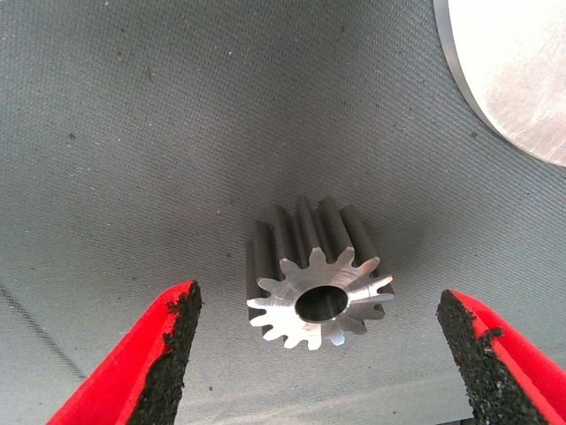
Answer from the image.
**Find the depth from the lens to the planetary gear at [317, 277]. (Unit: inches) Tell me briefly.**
3.5 inches from the camera.

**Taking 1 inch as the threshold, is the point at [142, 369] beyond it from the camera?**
Yes.

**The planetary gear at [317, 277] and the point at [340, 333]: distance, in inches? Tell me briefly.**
Somewhere around 1.0 inches.

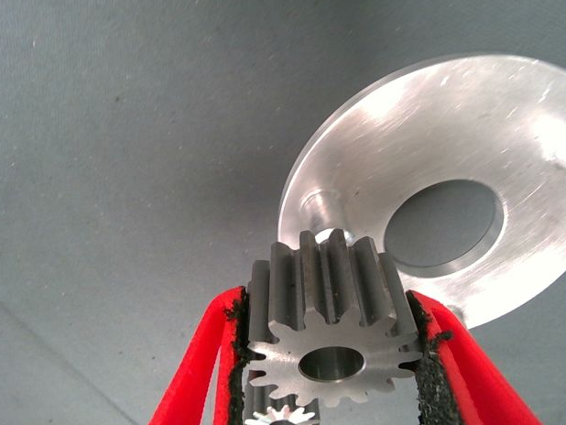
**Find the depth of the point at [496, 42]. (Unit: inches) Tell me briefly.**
4.5 inches from the camera.

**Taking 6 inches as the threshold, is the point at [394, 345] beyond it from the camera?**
No.

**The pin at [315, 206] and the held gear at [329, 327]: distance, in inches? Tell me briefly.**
Somewhere around 2.5 inches.

